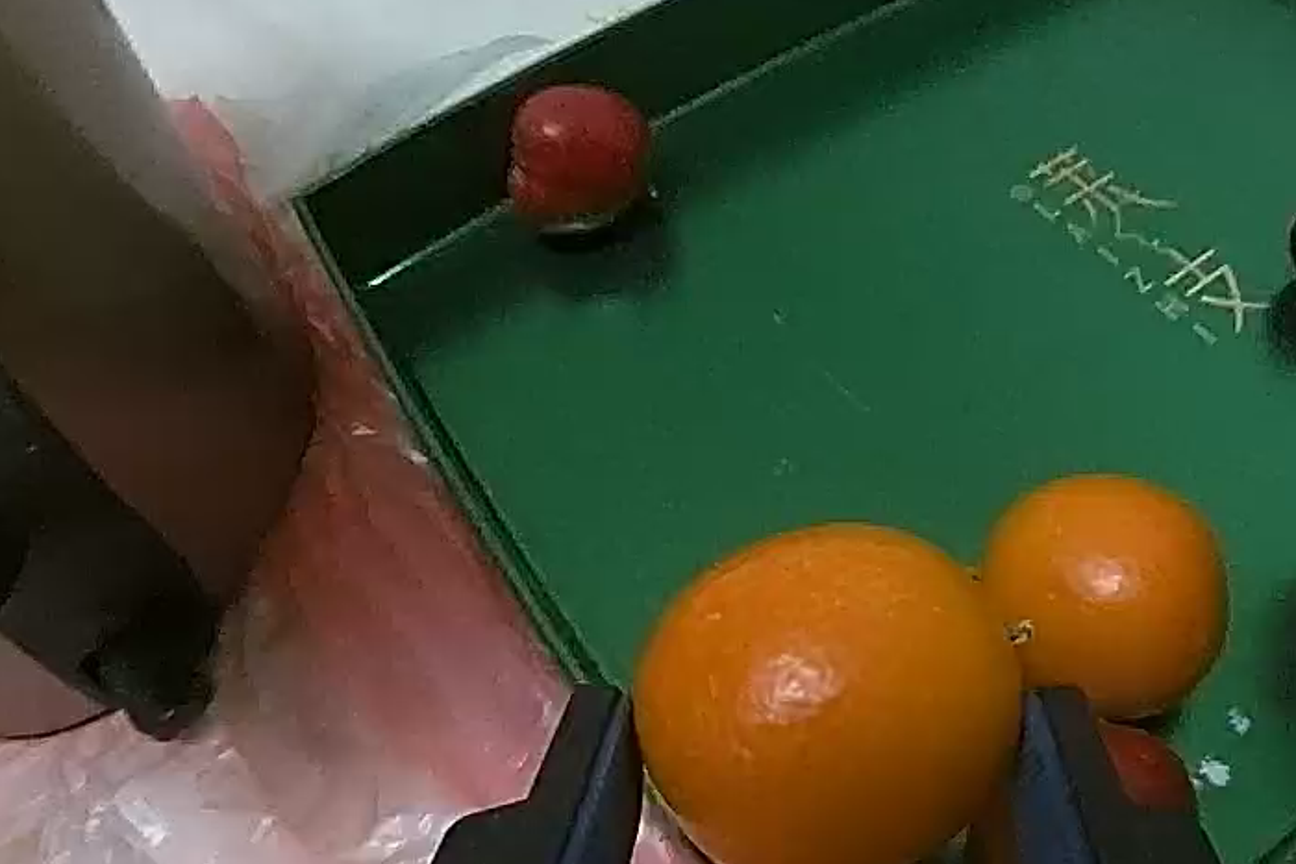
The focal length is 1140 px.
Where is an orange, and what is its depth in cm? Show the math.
Pixel: (826, 692)
Edges: (665, 799), (993, 611)
Apparent size = √((993 − 665)² + (799 − 611)²) = 378 px
True size ≈ 3.8 cm
Distance = focal length × true size ÷ apparent size = 1140 × 3.8 ÷ 378 = 11.5 cm
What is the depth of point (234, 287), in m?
0.220
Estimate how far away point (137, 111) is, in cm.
19.0
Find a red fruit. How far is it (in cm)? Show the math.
Pixel: (580, 141)
Edges: (578, 84), (578, 232)
Apparent size = 232 − 84 = 148 px
True size ≈ 3.2 cm
Distance = focal length × true size ÷ apparent size = 1140 × 3.2 ÷ 148 = 24.6 cm
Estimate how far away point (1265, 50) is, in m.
0.275
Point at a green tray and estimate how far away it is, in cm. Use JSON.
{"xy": [991, 148], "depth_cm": 25.6}
